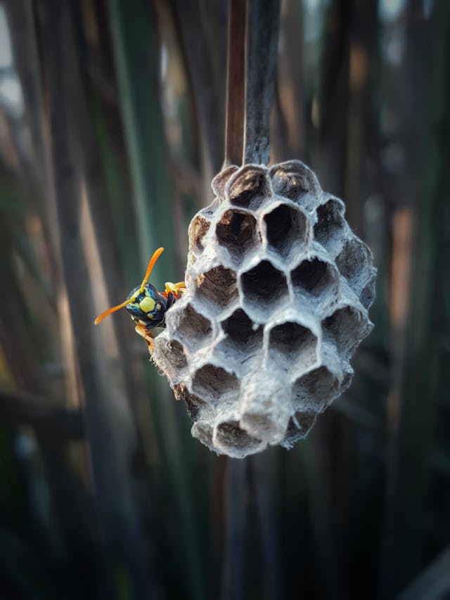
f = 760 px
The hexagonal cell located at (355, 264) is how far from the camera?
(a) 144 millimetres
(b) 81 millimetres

(b) 81 millimetres

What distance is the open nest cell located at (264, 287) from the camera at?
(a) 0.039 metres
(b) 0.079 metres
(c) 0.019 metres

(b) 0.079 metres

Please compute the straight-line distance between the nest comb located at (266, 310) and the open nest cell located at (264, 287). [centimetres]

0.4 centimetres

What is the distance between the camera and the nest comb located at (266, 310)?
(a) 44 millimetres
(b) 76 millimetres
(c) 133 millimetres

(b) 76 millimetres

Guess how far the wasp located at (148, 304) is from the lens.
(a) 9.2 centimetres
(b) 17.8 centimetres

(a) 9.2 centimetres

